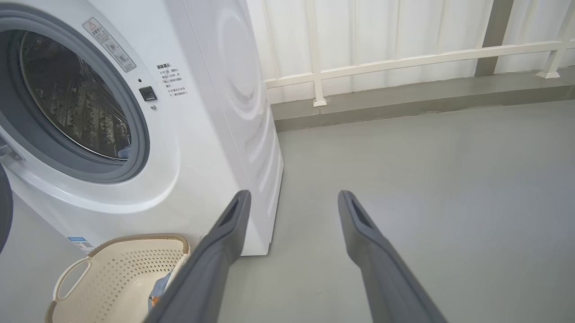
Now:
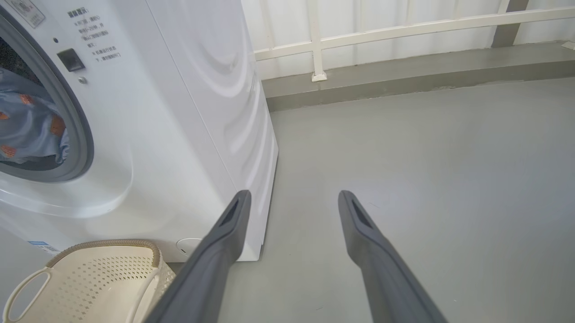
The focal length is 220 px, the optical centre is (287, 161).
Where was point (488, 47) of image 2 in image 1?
[472, 76]
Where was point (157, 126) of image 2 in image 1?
[203, 140]
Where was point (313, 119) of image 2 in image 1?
[315, 139]
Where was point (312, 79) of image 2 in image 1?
[314, 104]
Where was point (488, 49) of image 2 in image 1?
[472, 78]
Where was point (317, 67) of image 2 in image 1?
[318, 95]
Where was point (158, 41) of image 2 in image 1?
[209, 83]
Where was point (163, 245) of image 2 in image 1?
[191, 238]
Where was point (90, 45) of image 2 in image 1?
[167, 85]
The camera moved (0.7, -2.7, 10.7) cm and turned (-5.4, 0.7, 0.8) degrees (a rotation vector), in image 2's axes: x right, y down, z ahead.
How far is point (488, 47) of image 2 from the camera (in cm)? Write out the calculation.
Same point in image 1: (472, 76)
Lens distortion: too large to triangulate
Estimated depth ≈ 102.0 cm
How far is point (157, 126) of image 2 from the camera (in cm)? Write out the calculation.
Same point in image 1: (203, 140)
Lens distortion: small
Corrected for the turn = (203, 140) rotated by (5.4, -0.7, -0.8) degrees = (198, 120)
Shift in x = 198 - 157 = 41 px
Pixels from centre = 198 - 287 = -89 px
Depth = (focal length × move right - pixels from centre × move ahead) / shift = (220 × 0.7 - (-89) × 10.7) / 41 = (154 - (-952.3)) / 41 = 1106.3 / 41 = 27.0 cm
